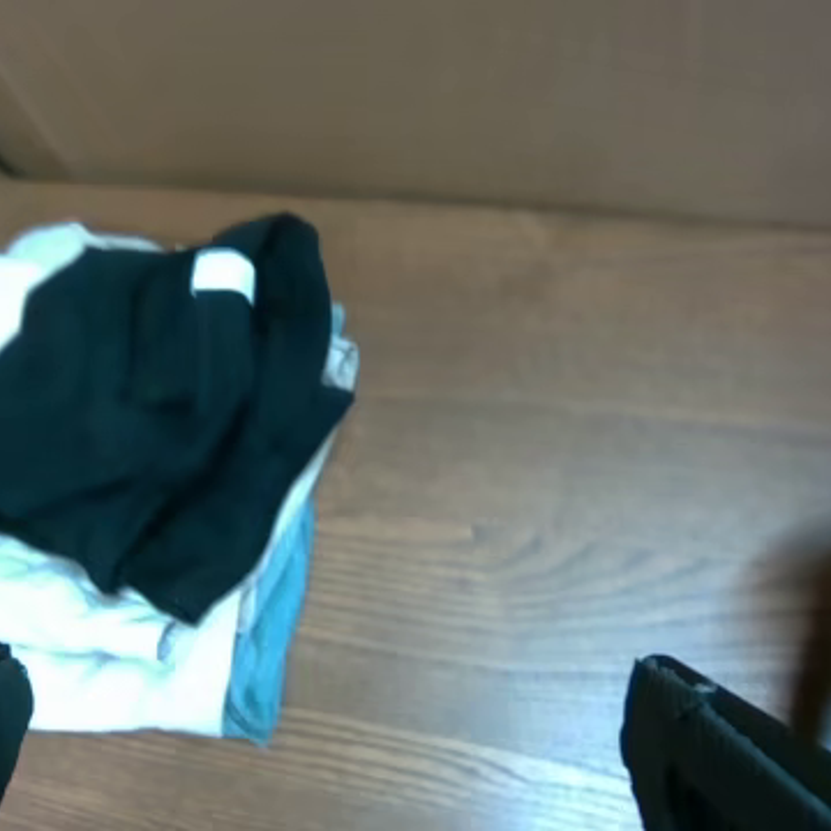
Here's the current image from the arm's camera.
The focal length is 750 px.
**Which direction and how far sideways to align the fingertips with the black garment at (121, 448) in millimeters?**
91 millimetres left.

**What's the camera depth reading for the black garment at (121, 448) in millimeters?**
335 millimetres.

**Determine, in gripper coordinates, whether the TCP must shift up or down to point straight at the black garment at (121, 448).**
Down.

